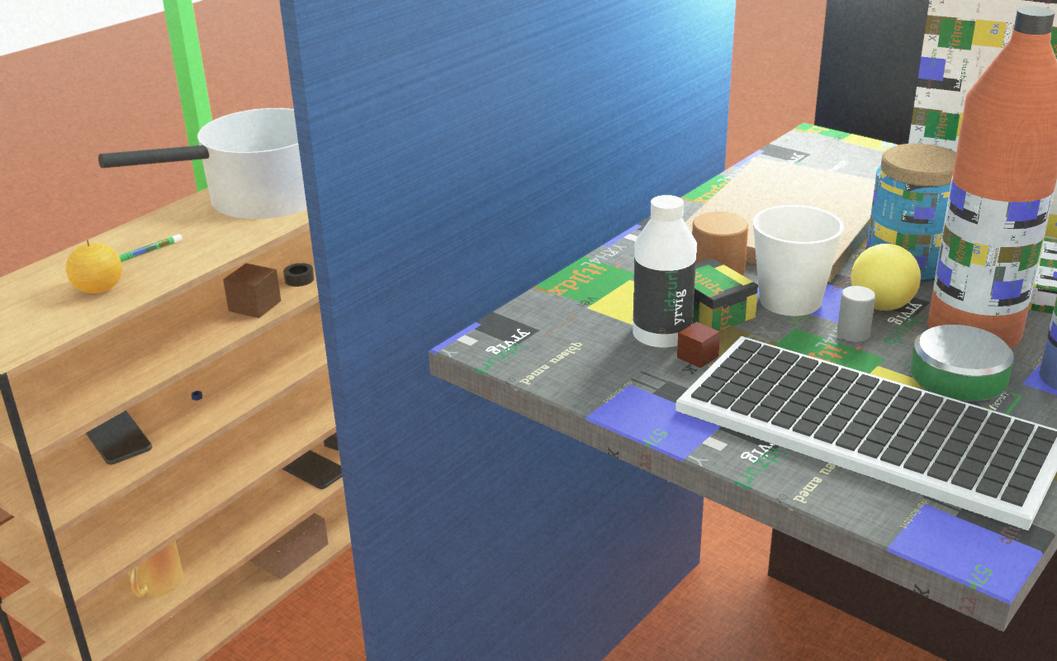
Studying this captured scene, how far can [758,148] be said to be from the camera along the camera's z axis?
3.875m

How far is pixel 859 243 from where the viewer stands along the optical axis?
131.2cm

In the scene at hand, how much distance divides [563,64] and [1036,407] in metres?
0.653

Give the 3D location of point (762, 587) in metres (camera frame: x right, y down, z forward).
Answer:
(0.418, 0.459, 2.109)

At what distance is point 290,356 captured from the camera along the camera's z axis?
204.4cm

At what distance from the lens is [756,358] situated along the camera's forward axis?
1.088m

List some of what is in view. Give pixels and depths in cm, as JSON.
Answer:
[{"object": "bottle", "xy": [1001, 187], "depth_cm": 103.6}]

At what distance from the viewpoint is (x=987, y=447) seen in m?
0.962

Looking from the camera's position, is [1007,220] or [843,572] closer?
[1007,220]

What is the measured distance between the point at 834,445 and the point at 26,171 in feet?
11.506

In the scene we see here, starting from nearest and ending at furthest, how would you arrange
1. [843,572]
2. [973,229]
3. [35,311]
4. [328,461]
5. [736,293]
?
1. [973,229]
2. [736,293]
3. [35,311]
4. [843,572]
5. [328,461]

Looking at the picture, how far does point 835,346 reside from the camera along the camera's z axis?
1.134 metres

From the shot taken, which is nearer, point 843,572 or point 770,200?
point 770,200

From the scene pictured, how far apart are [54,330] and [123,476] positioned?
0.268 meters

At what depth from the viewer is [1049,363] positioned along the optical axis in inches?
41.75

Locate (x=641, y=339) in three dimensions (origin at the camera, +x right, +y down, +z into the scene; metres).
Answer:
(0.109, 0.008, 1.148)

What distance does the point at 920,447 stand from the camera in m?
0.964

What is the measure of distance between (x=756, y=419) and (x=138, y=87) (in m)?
4.060
